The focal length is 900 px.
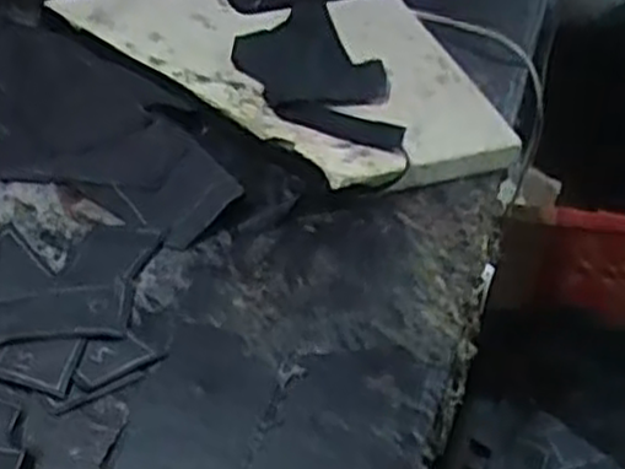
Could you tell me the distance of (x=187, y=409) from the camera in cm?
45.9

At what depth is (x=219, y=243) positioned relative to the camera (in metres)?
0.565

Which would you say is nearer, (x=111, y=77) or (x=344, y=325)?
(x=344, y=325)

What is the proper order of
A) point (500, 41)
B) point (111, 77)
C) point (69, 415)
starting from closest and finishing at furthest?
point (69, 415)
point (111, 77)
point (500, 41)

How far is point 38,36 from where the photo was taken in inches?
27.34

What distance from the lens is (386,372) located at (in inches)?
19.33

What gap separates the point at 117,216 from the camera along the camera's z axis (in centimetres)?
58.0

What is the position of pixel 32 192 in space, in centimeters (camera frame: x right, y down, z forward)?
(-18.8, -2.8, 59.5)

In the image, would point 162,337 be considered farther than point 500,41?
No

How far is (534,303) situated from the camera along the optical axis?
0.795 metres

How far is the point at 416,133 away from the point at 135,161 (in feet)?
0.626

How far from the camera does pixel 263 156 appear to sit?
626 millimetres

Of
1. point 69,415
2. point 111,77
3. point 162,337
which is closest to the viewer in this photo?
point 69,415

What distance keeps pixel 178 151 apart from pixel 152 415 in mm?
218

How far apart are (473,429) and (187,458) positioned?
30.7cm

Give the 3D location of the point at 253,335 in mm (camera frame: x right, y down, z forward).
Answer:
(-34, 58, 505)

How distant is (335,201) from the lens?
591 mm

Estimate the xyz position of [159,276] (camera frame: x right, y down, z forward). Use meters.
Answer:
(-0.093, 0.026, 0.540)

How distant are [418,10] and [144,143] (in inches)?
11.48

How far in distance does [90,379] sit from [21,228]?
0.143 metres

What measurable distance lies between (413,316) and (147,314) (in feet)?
0.502

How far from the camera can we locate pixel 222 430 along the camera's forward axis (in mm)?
452
